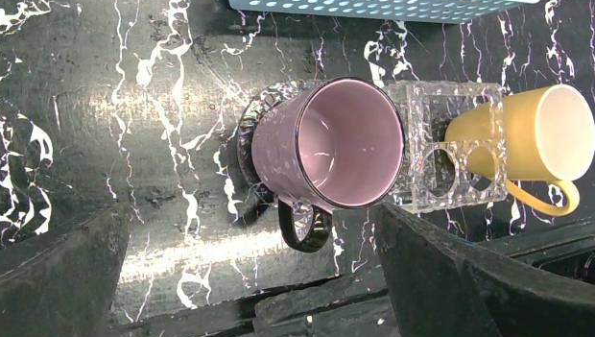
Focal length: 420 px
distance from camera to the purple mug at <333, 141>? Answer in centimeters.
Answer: 37 cm
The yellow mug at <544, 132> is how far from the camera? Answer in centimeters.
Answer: 36 cm
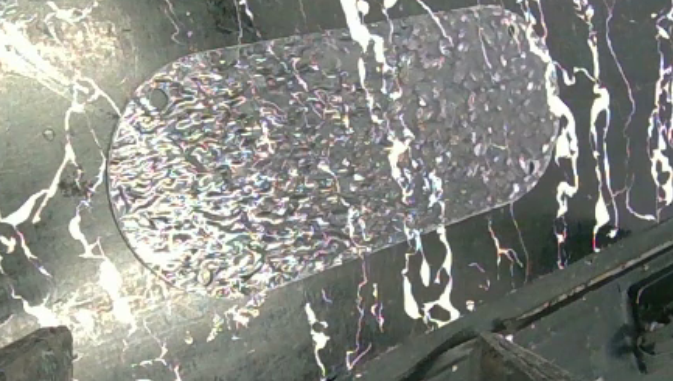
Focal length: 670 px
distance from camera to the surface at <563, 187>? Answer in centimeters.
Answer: 46 cm
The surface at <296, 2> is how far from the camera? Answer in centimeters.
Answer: 34 cm
